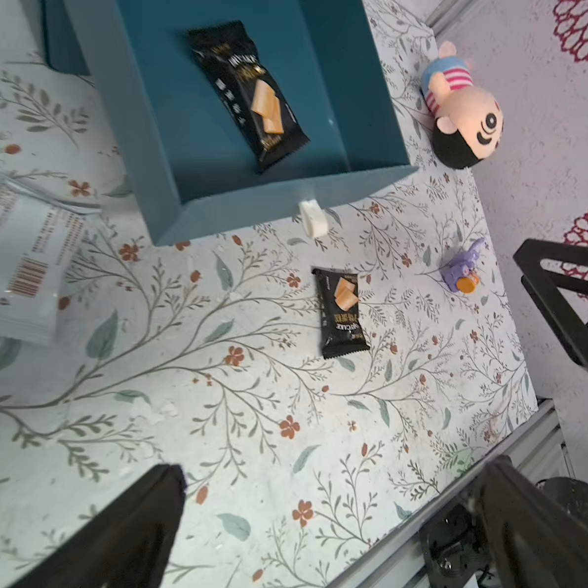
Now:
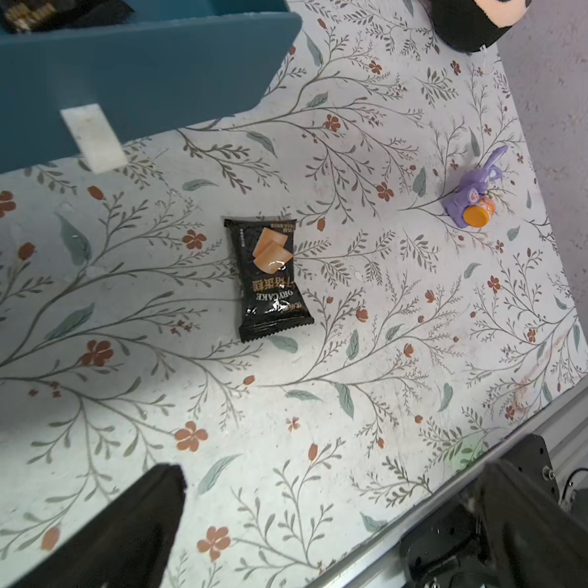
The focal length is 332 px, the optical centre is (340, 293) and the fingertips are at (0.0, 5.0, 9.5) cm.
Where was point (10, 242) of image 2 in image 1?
[186, 268]
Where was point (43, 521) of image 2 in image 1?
[197, 480]
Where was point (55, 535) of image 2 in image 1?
[205, 492]
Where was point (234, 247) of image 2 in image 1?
[319, 288]
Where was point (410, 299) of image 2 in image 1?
[422, 341]
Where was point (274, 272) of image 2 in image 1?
[347, 309]
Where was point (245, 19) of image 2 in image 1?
[395, 169]
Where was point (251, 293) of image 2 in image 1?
[333, 323]
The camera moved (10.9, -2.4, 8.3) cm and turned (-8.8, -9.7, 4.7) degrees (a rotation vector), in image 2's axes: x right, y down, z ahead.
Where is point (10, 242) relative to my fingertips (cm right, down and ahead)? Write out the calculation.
Match in image 1: (186, 268)
Lens distortion: small
With the camera's turn undone = (186, 268) rotated by (8.8, 9.7, -4.7) degrees = (244, 229)
Disparity in x = 244 - 10 = 234 px
Pixels from centre = 244 - 340 = -96 px
Depth = (focal length * move right - pixels from centre * move ahead) / disparity = (332 * 10.9 - (-96) * 8.3) / 234 = (3618.8 - (-796.8)) / 234 = 4415.6 / 234 = 18.9 cm
Right of the camera = (x - centre x) * depth / focal length = (10 - 340) * 18.9 / 332 = -18.8 cm
Down from the camera = (y - centre y) * depth / focal length = (242 - 293) * 18.9 / 332 = -2.9 cm
From the fingertips = (right, down, depth) - fingertips = (-18.8, -2.9, 18.9) - (0.0, 5.0, 9.5) = (-18.8, -7.9, 9.4) cm
Between the fingers? no
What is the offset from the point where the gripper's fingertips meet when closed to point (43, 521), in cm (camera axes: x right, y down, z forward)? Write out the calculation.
Match in image 1: (197, 480)
Lens distortion: small
With the camera's turn undone = (197, 480) rotated by (8.8, 9.7, -4.7) degrees = (279, 418)
Disparity in x = 279 - 43 = 236 px
Pixels from centre = 279 - 340 = -61 px
Depth = (focal length * move right - pixels from centre * move ahead) / disparity = (332 * 10.9 - (-61) * 8.3) / 236 = (3618.8 - (-506.3)) / 236 = 4125.1 / 236 = 17.5 cm
Right of the camera: about -15.7 cm
Down from the camera: about 11.3 cm
From the fingertips = (right, down, depth) - fingertips = (-15.7, 11.3, 17.5) - (0.0, 5.0, 9.5) = (-15.7, 6.3, 8.0) cm
Between the fingers? no
